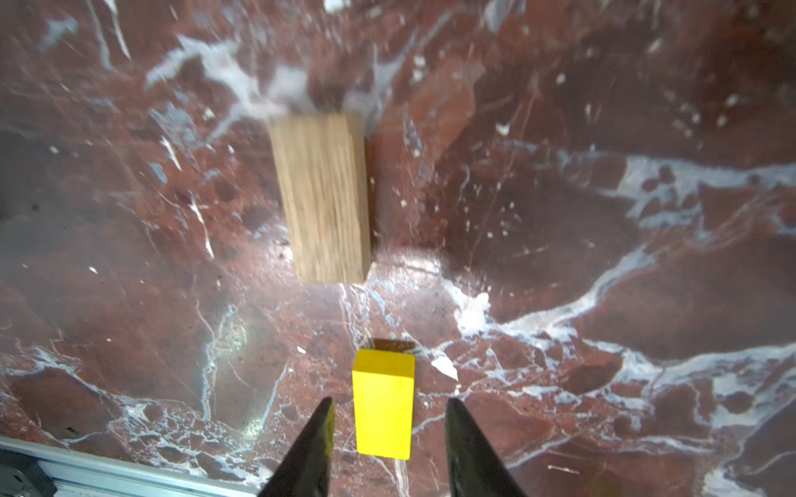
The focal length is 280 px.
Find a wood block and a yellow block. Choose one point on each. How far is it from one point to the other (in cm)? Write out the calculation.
Wood block: at (319, 143), depth ≈ 9.4 cm
Yellow block: at (382, 370), depth ≈ 13.6 cm
Difference across the image ≈ 9.0 cm
Depth difference = 13.6 - 9.4 = 4.2 cm
Straight-line distance = √(difference across the image² + depth difference²) = √(9.0² + 4.2²) = 9.9 cm
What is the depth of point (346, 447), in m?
0.186
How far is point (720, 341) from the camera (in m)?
0.120
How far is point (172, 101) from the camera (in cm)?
10.9
